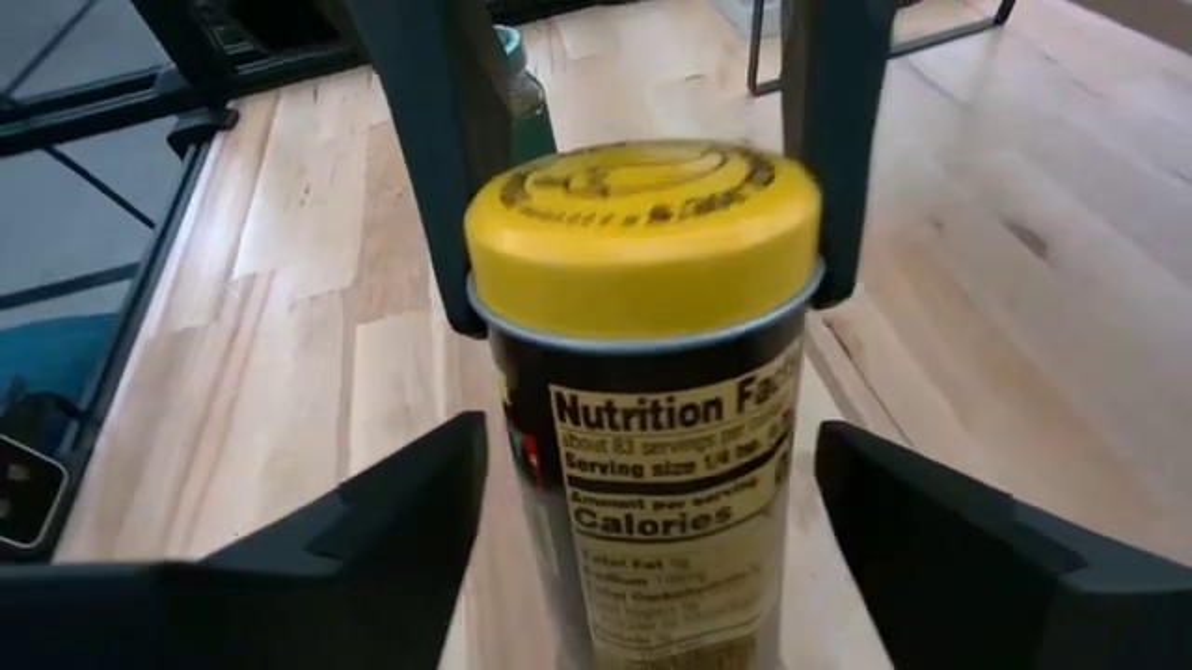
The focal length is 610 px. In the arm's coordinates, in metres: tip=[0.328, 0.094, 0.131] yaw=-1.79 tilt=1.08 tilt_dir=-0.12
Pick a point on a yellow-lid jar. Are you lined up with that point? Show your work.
Yellow-lid jar: at (639, 389)
Spot straight below the gripper: (657, 442)
Offset right in the image: about 0.001 m
Offset up in the image: about -0.015 m, ignoring height (the point only appears above the landing spot because of the viewpoint)
Image right, in the arm's axes = (cos(yaw), sin(yaw)) = (cos(-1.79), sin(-1.79)) = (-0.217, -0.976)
Image up, in the arm's axes = (-sin(yaw), cos(yaw)) = (0.976, -0.217)
Move = offset right * image right + offset up * image up = 0.001 * (-0.217, -0.976) + (-0.015) * (0.976, -0.217) = (-0.015, 0.002) m
Goal = tip + move = (0.328, 0.094) + (-0.015, 0.002) = (0.313, 0.096) m
Distance to move = sqrt((-0.015)^2 + 0.002^2) = 0.015 m
Lined up (within 0.02 m)? 0.015 < 0.02, so yes
